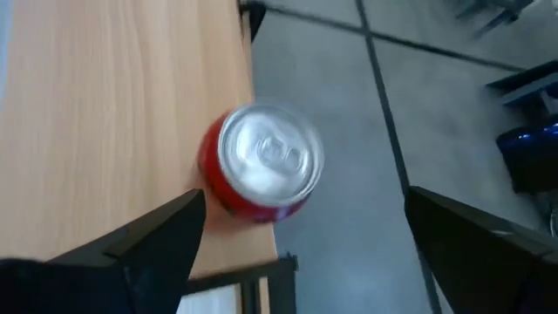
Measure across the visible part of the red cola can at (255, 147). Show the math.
Physical size ≈ 5.8 cm
Opposite edges: (231, 111), (297, 209)
Apparent size = sqrt((297 - 231)^2 + (209 - 111)^2) = 118 px
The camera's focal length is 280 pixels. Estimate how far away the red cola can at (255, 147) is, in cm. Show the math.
Distance = focal length * physical size / apparent size = 280 * 5.8 / 118 = 13.8 cm
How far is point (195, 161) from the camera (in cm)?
24.7
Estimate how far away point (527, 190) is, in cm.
172.8
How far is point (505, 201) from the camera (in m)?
1.701
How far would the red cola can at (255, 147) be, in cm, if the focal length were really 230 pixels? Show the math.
Distance = focal length * physical size / apparent size = 230 * 5.8 / 118 = 11.3 cm
